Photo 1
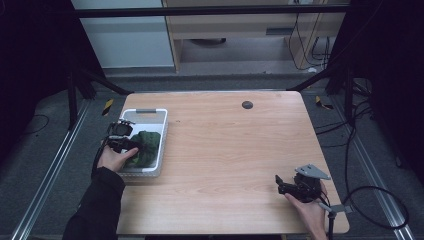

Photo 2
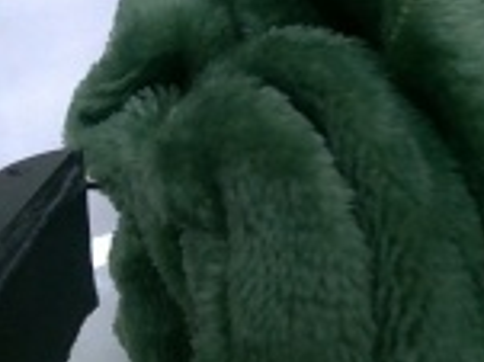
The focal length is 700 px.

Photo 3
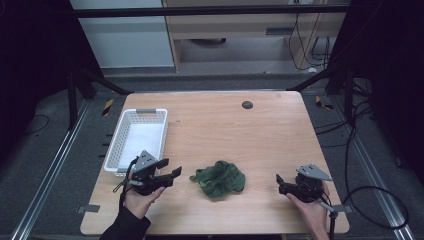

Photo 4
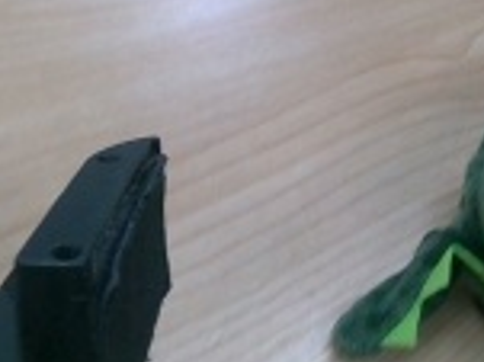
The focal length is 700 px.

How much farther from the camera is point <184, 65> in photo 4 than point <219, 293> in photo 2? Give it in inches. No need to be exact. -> 8 in.
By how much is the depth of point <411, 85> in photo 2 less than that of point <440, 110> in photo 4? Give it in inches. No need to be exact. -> 7 in.
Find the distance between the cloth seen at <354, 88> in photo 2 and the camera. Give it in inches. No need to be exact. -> About 3 in.
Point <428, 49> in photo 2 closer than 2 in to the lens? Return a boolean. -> False
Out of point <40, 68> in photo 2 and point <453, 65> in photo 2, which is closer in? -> Point <453, 65> in photo 2.
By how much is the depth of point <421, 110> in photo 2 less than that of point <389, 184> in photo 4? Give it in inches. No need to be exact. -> 6 in.
